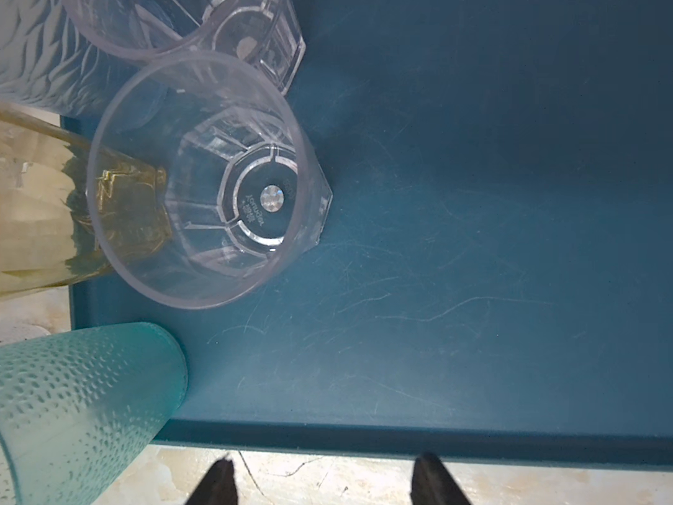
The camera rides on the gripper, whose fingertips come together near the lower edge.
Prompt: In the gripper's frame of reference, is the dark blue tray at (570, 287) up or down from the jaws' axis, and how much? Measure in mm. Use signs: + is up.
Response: -21

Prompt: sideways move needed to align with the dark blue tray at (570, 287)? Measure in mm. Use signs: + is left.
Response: -119

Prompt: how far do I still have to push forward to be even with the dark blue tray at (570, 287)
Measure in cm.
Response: 11.3

